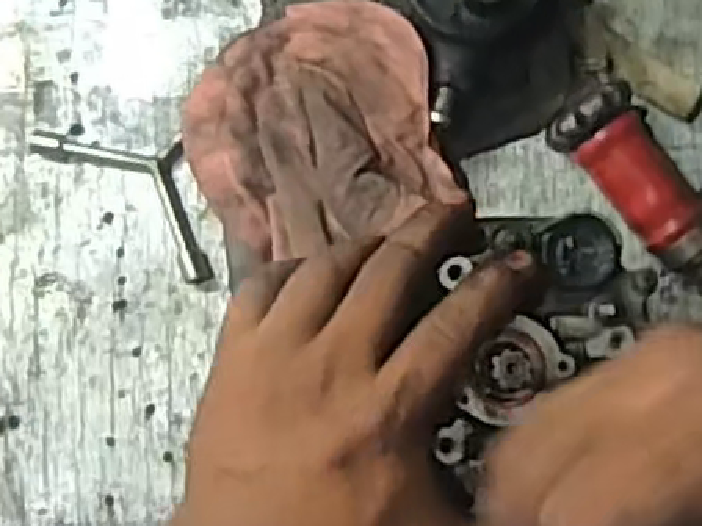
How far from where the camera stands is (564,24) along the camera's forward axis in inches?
23.21

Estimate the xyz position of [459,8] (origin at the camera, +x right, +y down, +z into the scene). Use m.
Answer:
(0.056, -0.131, 0.555)

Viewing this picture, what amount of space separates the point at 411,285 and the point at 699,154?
25.4cm

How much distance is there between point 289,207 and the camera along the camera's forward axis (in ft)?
1.95

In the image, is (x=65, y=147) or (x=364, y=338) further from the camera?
(x=65, y=147)

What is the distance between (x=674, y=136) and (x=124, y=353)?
0.33 meters

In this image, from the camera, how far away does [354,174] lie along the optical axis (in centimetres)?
56.6

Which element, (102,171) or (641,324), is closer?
(641,324)

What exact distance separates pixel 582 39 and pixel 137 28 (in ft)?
0.84

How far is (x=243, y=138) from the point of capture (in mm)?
600

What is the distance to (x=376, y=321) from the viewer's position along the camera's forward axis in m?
0.41

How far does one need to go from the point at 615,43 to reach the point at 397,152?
0.14 meters

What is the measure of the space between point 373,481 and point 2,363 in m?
0.30

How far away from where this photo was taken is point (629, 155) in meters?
0.56

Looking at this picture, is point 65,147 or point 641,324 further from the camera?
point 65,147

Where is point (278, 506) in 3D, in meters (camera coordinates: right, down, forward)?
(-0.028, 0.092, 0.413)

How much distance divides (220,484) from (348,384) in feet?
0.22

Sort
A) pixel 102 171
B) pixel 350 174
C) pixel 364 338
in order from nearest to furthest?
pixel 364 338 → pixel 350 174 → pixel 102 171

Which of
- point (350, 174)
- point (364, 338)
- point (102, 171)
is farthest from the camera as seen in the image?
point (102, 171)

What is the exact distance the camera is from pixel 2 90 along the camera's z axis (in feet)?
2.09

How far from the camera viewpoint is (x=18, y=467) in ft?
2.01

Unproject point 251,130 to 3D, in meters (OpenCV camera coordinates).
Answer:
(-0.055, -0.074, 0.601)

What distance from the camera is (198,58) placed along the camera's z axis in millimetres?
626
